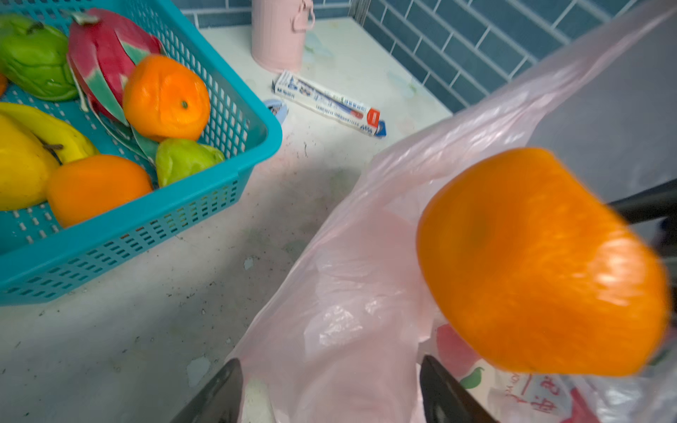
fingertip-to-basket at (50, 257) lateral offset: 150 millimetres left
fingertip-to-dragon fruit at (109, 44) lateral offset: 210 millimetres left
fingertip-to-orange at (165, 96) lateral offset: 150 millimetres left
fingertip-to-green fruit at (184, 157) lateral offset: 129 millimetres left
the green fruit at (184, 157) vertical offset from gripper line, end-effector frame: 47 millimetres up
